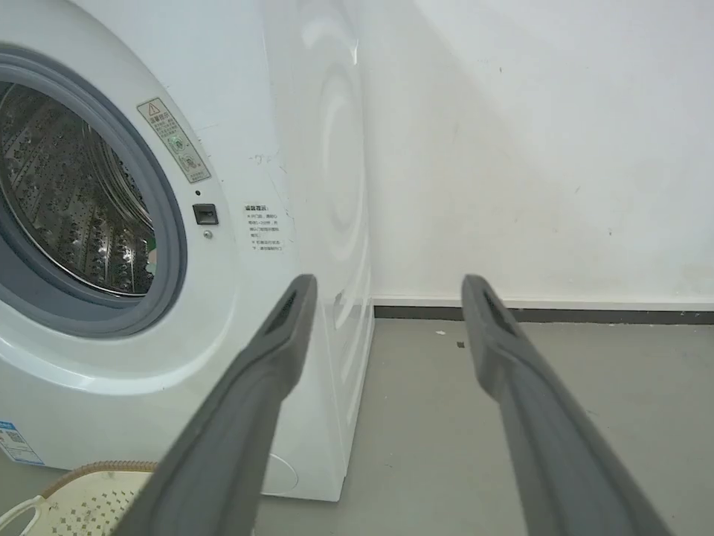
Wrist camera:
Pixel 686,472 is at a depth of 555mm.
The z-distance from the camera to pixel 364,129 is 802mm.
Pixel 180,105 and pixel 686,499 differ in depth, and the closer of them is pixel 180,105.
